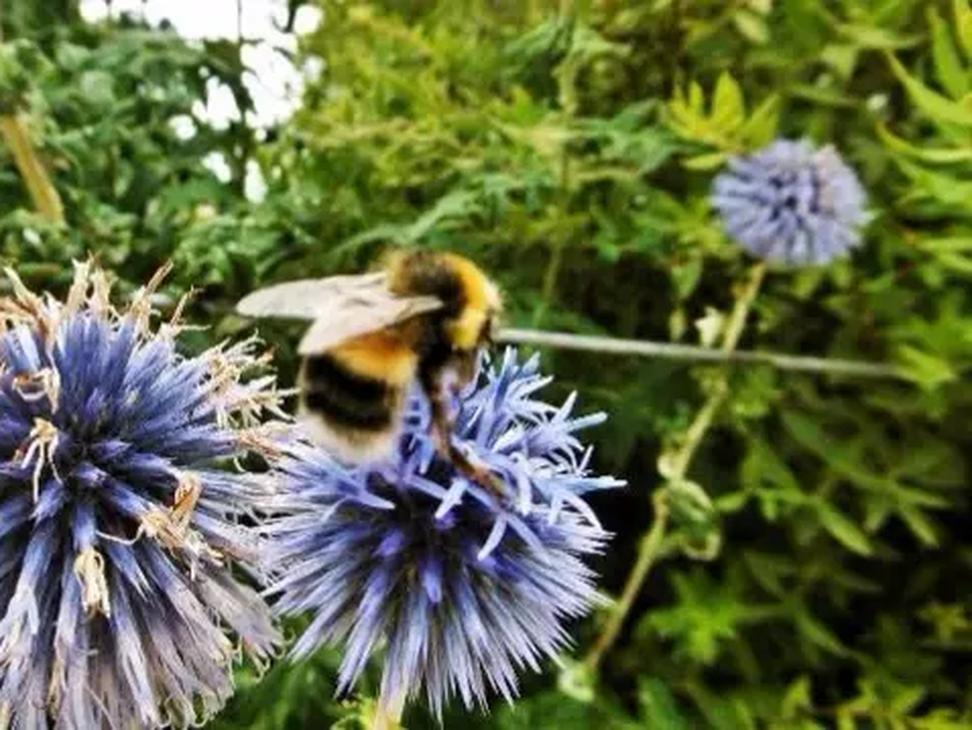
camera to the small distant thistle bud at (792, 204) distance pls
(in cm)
The small distant thistle bud at (792, 204) sits about 58 cm away.

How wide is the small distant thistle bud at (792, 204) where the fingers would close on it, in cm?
4 cm wide.

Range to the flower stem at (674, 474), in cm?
Its depth is about 53 cm.

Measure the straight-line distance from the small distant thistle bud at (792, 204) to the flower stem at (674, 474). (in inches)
roughly 3 in

